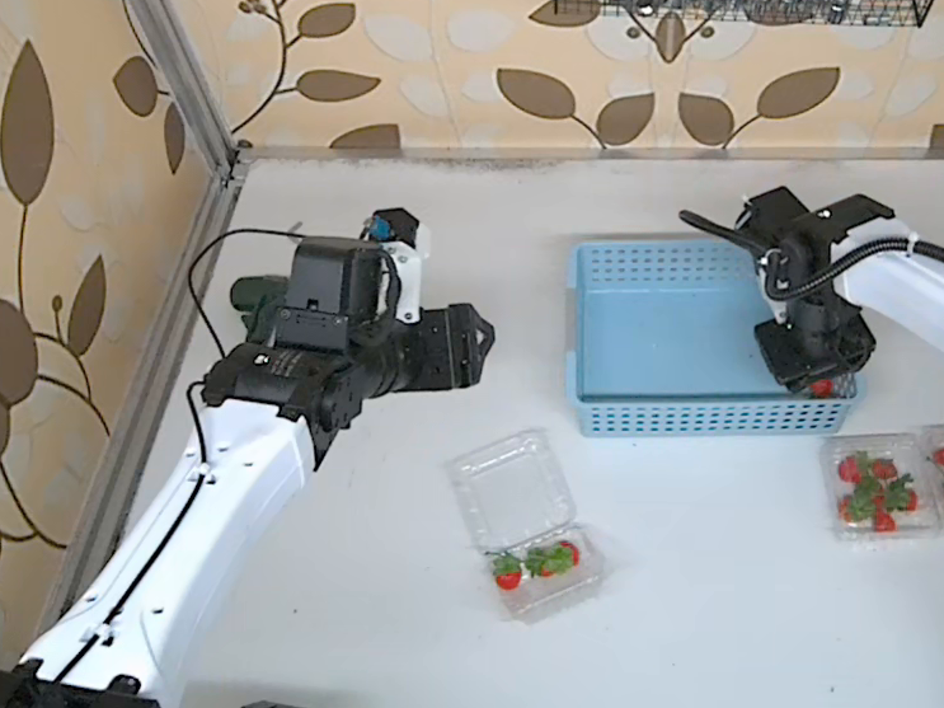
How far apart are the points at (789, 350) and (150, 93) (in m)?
0.825
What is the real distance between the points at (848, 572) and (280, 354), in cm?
58.5
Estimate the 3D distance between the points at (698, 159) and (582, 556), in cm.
57.2
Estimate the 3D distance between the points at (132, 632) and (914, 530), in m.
0.701
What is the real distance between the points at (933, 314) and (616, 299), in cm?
48.6
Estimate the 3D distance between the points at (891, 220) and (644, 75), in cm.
51.7
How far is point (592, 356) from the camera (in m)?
1.051
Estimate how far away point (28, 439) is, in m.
0.884
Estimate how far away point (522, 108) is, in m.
1.228
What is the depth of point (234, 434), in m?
0.539
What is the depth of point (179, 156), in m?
1.209
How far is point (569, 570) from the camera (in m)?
0.876
